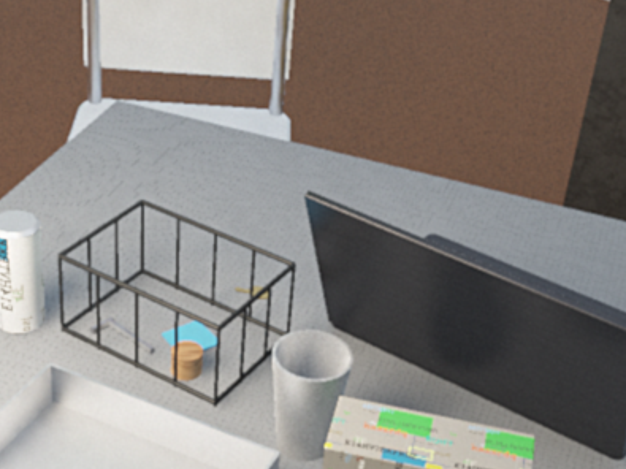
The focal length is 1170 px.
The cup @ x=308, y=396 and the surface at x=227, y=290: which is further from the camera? the surface at x=227, y=290
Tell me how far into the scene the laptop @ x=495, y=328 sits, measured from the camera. around 115 cm
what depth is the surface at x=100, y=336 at around 130 cm
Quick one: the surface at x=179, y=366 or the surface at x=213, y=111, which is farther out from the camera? the surface at x=213, y=111
